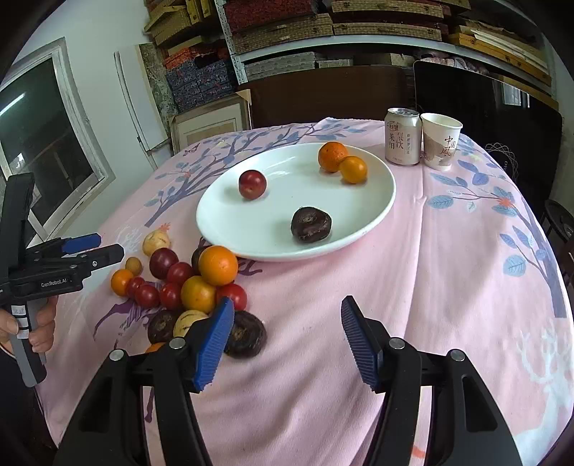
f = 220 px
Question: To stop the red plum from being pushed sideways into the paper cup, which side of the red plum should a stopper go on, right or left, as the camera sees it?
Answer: right

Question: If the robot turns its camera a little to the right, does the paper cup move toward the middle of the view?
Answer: yes

